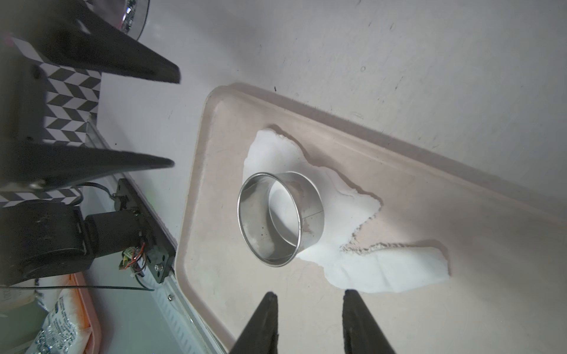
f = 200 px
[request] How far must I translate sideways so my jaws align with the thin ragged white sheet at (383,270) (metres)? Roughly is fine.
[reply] right 0.06 m
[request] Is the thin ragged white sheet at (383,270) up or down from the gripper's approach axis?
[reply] down
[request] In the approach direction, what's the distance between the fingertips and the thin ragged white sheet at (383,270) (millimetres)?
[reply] 44 mm
